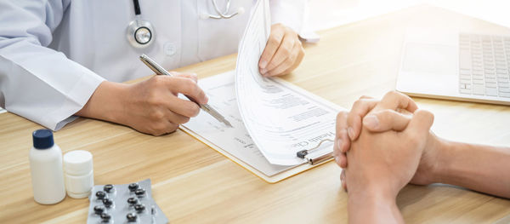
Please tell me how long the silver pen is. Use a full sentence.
The true length of the silver pen, not its pixel size, is 13.8 cm.
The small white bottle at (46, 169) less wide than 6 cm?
yes
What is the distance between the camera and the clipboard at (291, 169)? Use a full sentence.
Looking through the camera, the clipboard at (291, 169) is about 83.6 cm away.
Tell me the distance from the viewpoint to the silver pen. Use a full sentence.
The depth at the silver pen is 90.4 cm.
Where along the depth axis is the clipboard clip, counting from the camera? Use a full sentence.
The depth of the clipboard clip is 84.6 cm.
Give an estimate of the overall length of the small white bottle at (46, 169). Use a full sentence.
Based on the photo, the length of the small white bottle at (46, 169) is estimated at 7.5 cm.
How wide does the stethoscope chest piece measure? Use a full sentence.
The stethoscope chest piece measures 4.6 cm across.
